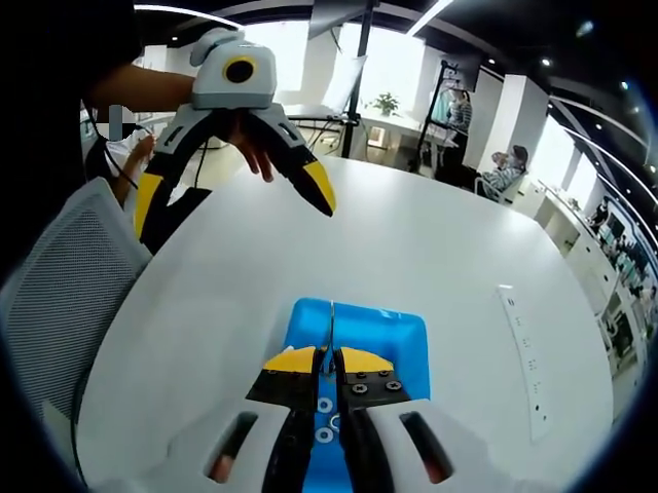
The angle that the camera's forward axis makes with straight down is 49°.
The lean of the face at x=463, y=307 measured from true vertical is 90°.
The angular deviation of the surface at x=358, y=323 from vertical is 9°.
